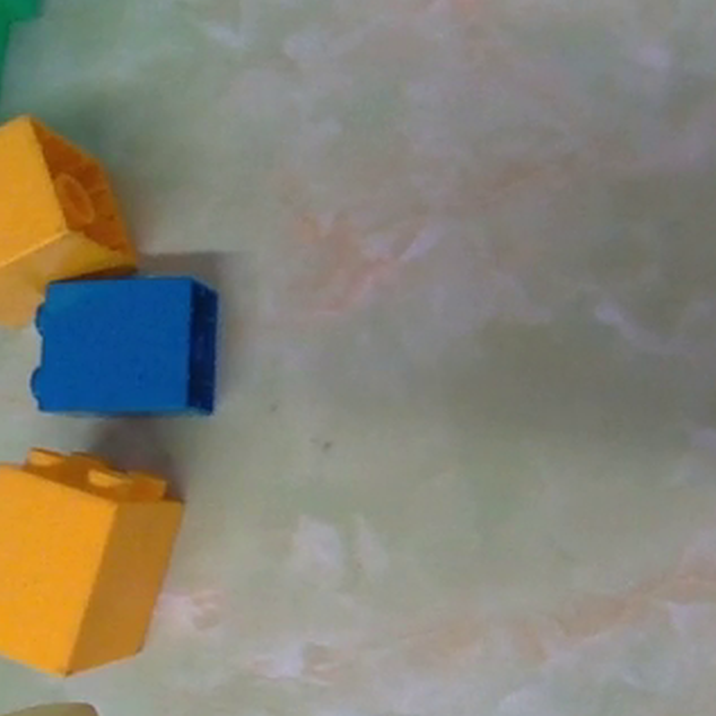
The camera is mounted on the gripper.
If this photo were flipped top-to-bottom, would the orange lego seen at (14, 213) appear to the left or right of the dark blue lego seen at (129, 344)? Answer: Left
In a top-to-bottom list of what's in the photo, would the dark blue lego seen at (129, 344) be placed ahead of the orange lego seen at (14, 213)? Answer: No
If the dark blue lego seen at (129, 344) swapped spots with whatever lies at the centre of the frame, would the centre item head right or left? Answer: Left
